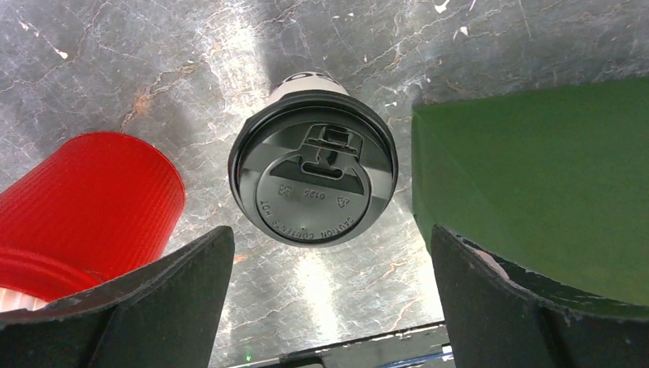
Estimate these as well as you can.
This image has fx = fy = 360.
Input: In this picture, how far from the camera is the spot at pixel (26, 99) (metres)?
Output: 0.27 metres
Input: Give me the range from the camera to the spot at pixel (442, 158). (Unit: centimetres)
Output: 23 centimetres
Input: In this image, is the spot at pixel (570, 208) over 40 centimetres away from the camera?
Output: No
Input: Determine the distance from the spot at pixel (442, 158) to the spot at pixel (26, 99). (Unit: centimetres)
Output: 30 centimetres
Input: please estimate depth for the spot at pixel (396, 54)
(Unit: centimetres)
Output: 27 centimetres
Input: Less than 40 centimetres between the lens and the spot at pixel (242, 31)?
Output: Yes
